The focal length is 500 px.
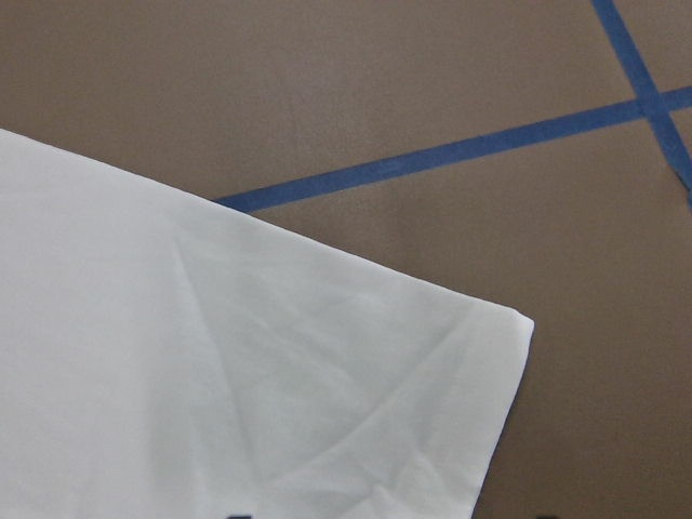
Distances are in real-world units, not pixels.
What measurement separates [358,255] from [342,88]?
85mm

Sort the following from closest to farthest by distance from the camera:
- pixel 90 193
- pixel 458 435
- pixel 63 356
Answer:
pixel 458 435 → pixel 63 356 → pixel 90 193

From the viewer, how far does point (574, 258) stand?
8.08 inches

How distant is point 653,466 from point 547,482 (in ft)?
0.126

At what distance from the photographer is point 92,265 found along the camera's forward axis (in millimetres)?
222

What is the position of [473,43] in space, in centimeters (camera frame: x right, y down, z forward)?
(6.1, -10.3, 24.1)

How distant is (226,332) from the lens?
20.8 centimetres

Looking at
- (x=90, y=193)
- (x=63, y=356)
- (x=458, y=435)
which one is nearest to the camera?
(x=458, y=435)

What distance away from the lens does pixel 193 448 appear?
194mm

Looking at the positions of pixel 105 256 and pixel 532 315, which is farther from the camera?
pixel 105 256

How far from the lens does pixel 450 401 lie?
0.625ft

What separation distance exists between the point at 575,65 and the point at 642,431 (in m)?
0.162

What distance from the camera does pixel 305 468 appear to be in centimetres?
18.8

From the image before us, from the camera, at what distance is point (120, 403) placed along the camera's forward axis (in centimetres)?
20.2

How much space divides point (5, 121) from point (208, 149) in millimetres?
109

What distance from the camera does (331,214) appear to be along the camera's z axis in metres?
0.220

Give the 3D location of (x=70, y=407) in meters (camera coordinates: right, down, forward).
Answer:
(-0.113, 0.061, 0.203)

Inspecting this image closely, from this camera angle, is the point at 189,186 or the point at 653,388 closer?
the point at 653,388

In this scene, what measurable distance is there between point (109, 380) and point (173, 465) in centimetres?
4.5

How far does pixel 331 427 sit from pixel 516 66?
0.600ft

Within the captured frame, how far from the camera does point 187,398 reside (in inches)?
7.90

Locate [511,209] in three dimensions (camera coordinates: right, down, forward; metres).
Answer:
(0.070, -0.021, 0.214)

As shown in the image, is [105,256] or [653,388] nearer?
[653,388]
